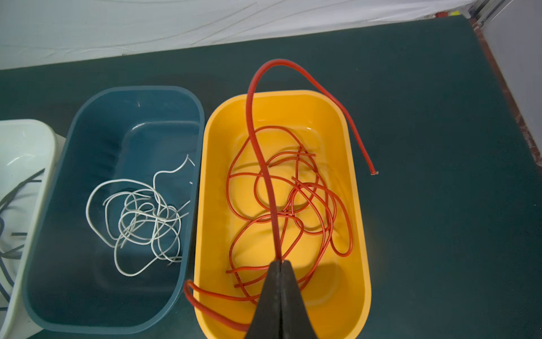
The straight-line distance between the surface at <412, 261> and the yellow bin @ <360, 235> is 11 cm.
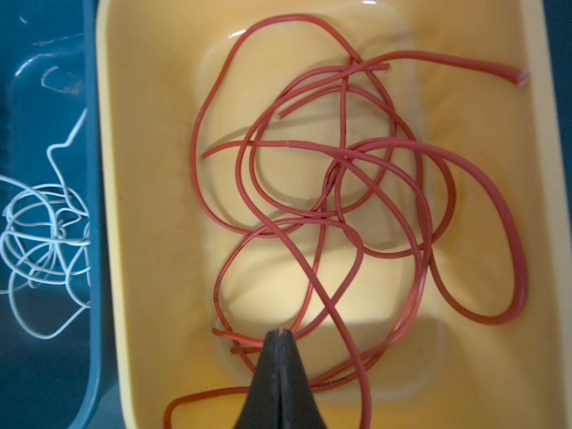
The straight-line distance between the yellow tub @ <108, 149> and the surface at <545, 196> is 16 cm.
